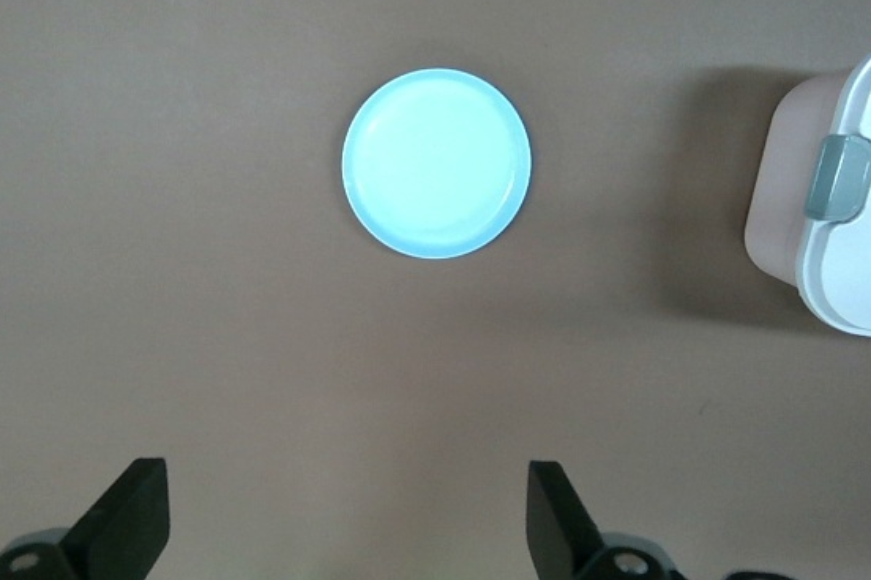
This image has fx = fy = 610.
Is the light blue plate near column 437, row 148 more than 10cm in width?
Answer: Yes.
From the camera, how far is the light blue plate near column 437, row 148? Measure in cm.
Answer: 61.4cm.
